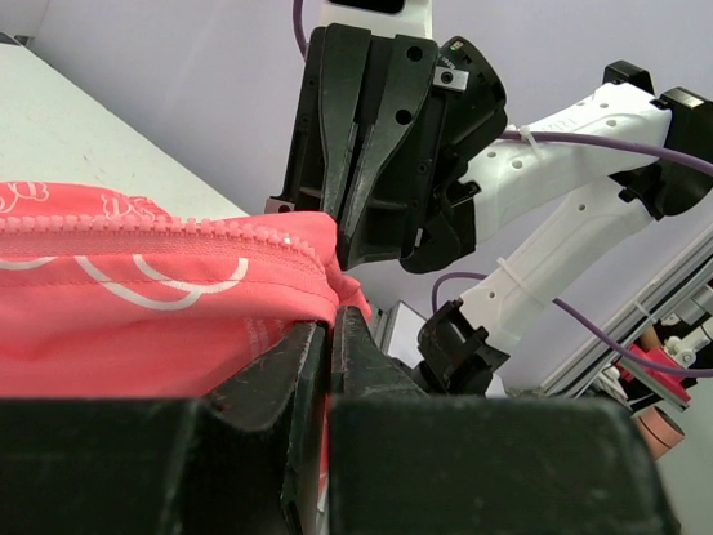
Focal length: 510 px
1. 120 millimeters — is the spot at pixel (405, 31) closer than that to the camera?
no
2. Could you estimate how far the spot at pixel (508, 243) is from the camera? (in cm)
The spot at pixel (508, 243) sits about 80.4 centimeters away.
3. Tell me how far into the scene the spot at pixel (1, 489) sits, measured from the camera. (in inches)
The depth is 1.2 inches.
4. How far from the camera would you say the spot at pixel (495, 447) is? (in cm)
I'd estimate 3.3 centimeters.
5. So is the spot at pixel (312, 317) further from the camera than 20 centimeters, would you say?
no
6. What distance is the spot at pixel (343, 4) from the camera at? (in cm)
It's about 24.3 centimeters away.
